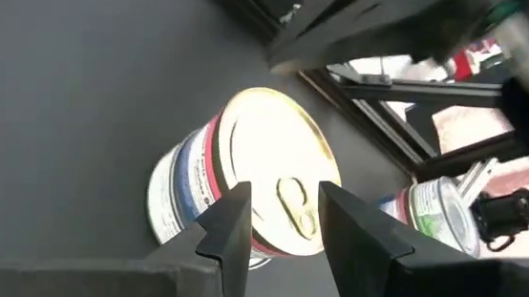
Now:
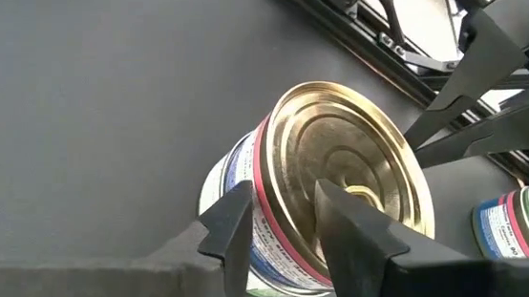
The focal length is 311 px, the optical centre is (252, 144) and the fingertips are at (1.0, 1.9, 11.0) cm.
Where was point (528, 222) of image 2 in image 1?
[412, 213]
